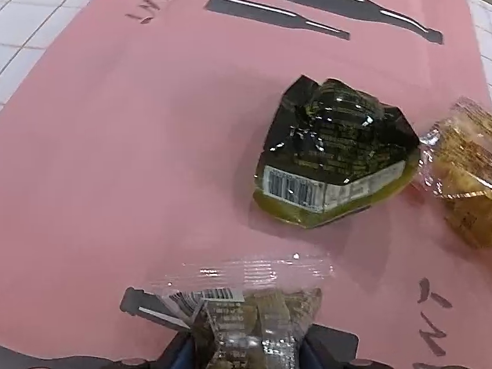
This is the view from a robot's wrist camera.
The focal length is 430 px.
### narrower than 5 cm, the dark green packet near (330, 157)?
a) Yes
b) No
b

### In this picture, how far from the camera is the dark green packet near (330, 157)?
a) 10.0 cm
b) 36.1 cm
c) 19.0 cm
c

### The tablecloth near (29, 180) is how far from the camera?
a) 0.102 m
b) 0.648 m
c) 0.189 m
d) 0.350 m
c

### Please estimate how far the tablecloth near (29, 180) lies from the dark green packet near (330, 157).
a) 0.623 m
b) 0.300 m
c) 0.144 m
c

